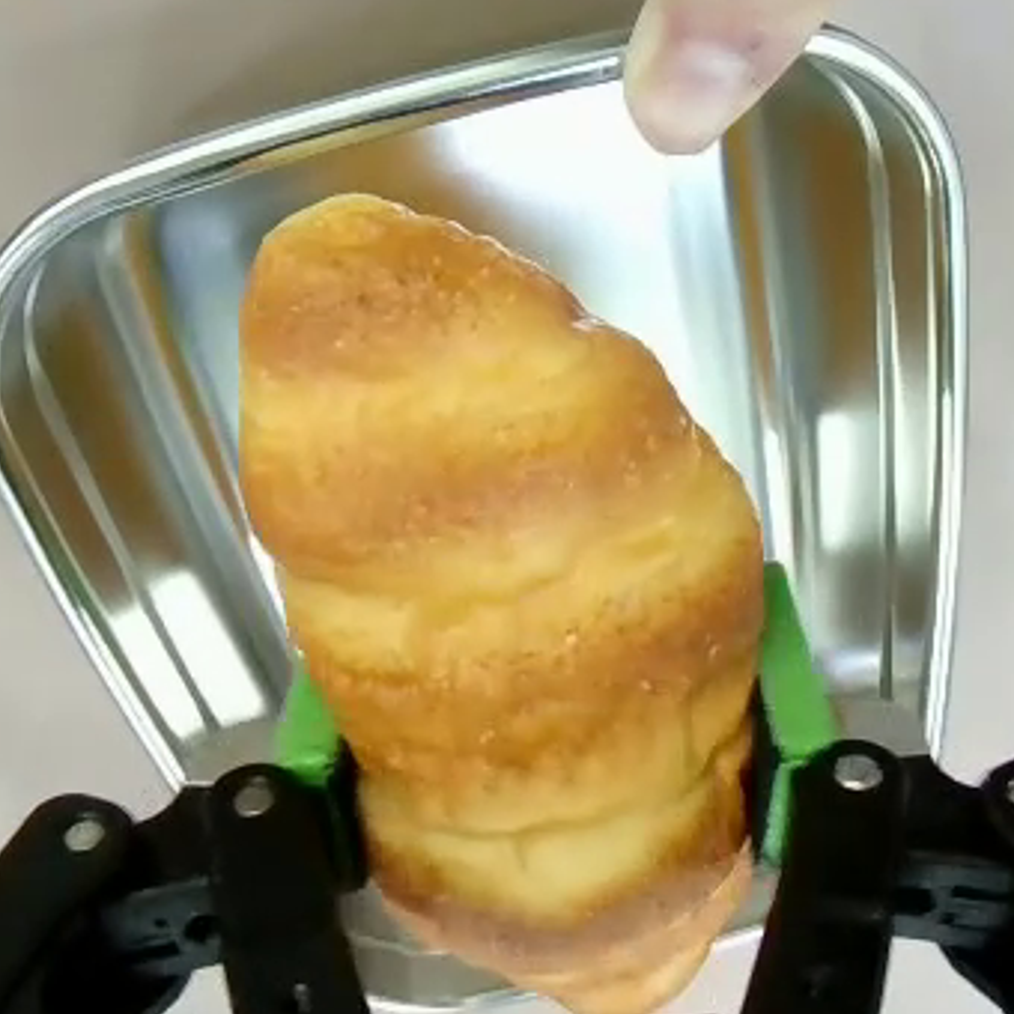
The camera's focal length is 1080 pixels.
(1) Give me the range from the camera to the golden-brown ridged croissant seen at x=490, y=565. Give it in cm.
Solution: 10.4 cm
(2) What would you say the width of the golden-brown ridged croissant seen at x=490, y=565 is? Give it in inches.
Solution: 2.1 in
